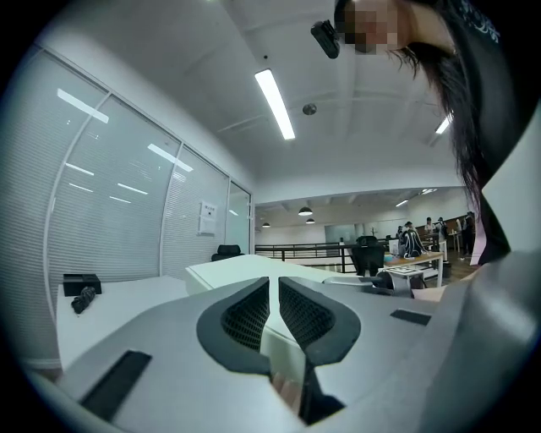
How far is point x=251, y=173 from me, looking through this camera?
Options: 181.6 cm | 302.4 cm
302.4 cm
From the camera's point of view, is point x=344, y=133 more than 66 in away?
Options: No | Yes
Yes
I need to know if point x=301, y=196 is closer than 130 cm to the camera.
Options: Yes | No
No
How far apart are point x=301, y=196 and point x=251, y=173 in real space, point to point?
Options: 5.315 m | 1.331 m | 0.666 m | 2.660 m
1.331 m
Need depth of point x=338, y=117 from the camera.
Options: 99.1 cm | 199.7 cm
199.7 cm
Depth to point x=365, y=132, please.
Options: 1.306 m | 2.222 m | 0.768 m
2.222 m
